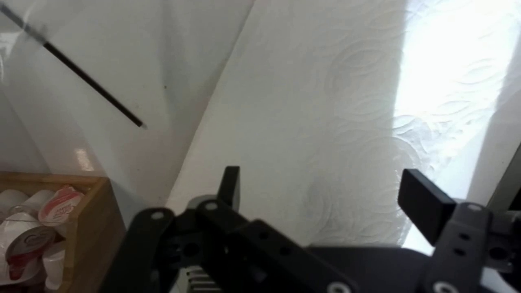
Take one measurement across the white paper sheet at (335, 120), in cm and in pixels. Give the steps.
Actual span ~ 21.3 cm
Edges: (202, 120), (487, 122)
Span in the image = sqrt((487 - 202)**2 + (122 - 120)**2) = 285 px
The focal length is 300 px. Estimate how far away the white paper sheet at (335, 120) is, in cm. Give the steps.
Depth = focal length * actual span / span in the image = 300 * 21.3 / 285 = 22.4 cm
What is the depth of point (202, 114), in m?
0.231
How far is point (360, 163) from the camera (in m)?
0.247
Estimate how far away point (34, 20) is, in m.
0.202
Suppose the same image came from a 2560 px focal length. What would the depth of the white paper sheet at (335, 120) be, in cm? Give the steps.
Depth = focal length * actual span / span in the image = 2560 * 21.3 / 285 = 191.3 cm
